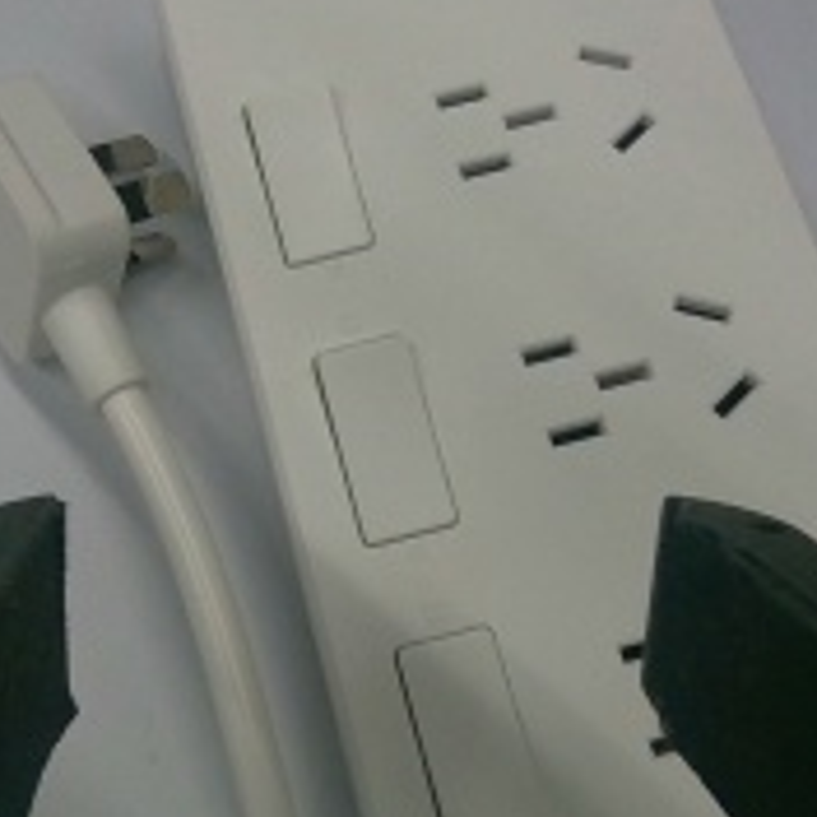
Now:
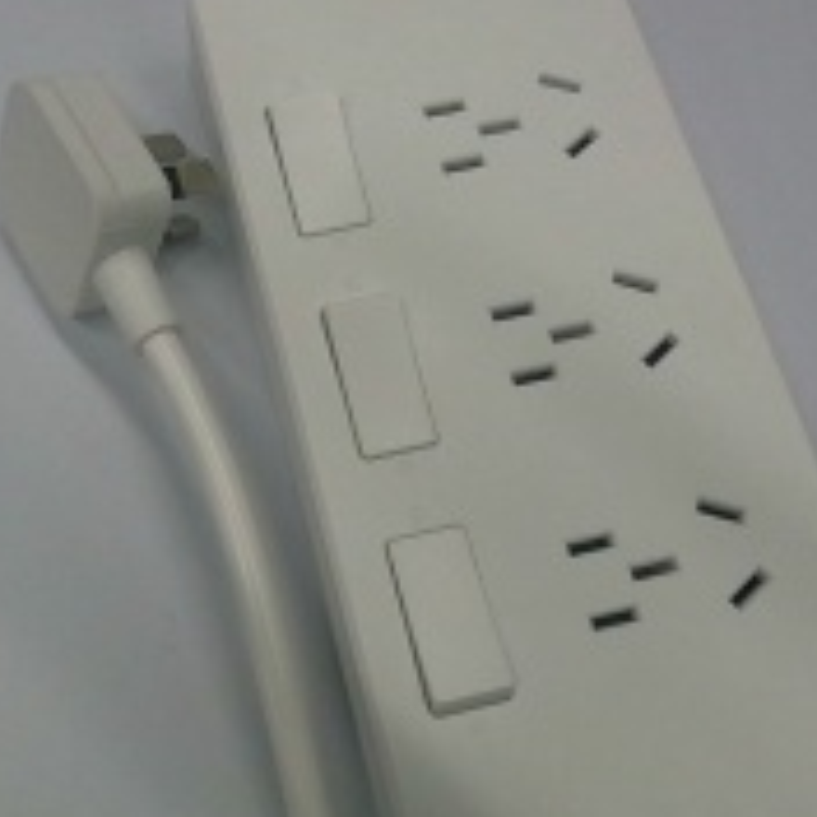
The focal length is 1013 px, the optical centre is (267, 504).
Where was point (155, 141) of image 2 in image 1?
[115, 149]
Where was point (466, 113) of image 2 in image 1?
[488, 101]
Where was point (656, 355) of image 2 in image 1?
[731, 400]
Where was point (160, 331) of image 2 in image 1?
[122, 389]
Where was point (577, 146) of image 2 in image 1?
[628, 136]
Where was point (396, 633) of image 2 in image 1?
[410, 764]
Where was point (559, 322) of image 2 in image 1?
[608, 364]
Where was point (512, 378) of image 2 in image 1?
[550, 437]
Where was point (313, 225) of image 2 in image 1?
[302, 251]
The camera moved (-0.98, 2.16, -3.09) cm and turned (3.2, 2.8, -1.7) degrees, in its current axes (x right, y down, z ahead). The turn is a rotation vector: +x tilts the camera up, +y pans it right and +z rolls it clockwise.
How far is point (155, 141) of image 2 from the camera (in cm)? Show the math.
Same point in image 1: (115, 149)
Lens distortion: small
Corrected for the turn = (115, 149) rotated by (-3.2, -2.8, 1.7) degrees = (77, 204)
Shift in x = 77 − 155 = -78 px
Pixels from centre = 77 − 267 = -190 px
Depth = (focal length × move right − pixels from centre × move ahead) ÷ shift = (1013 × (-0.98) − (-190) × (-3.09)) ÷ (-78) = (-992.74 − 587.1) ÷ (-78) = -1579.84 ÷ (-78) = 20.3 cm
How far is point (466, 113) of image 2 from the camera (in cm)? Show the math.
Same point in image 1: (488, 101)
Lens distortion: small
Corrected for the turn = (488, 101) rotated by (-3.2, -2.8, 1.7) degrees = (443, 174)
Shift in y = 174 − 113 = 61 px
Pixels from centre = 174 − 504 = -330 px
Depth = (focal length × move down − pixels from centre × move ahead) ÷ shift = (1013 × 2.16 − (-330) × (-3.09)) ÷ 61 = (2188.08 − 1019.7) ÷ 61 = 1168.38 ÷ 61 = 19.2 cm
